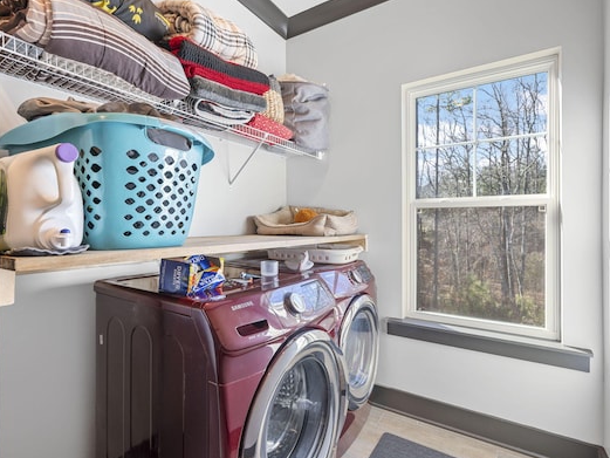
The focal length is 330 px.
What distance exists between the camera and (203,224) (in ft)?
5.93

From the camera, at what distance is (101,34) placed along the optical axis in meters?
0.97

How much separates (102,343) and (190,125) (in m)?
1.05

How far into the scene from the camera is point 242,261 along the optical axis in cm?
192

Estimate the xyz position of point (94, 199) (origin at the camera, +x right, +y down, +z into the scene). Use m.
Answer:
(-0.54, -0.07, 0.83)

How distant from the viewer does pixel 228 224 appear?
1.98 metres

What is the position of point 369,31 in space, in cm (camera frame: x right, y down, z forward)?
(41, -126, 213)

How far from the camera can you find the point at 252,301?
1.09 m

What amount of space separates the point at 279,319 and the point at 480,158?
1481 mm

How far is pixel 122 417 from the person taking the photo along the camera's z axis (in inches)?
46.8

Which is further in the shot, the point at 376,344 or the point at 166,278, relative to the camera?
the point at 376,344

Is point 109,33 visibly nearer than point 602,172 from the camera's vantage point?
Yes

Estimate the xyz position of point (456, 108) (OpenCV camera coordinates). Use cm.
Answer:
(88, -70, 197)

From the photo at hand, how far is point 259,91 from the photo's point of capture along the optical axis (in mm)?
1583

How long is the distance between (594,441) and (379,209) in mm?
1481

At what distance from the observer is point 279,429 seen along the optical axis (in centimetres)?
134

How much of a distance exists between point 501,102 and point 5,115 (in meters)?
2.23

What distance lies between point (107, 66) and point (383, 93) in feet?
5.14

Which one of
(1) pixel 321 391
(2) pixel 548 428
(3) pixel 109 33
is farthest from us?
(2) pixel 548 428

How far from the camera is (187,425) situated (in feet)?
3.24

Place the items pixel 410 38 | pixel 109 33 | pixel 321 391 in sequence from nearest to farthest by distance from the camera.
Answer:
pixel 109 33 < pixel 321 391 < pixel 410 38

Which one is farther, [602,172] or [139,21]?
[602,172]

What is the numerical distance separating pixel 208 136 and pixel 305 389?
138 cm
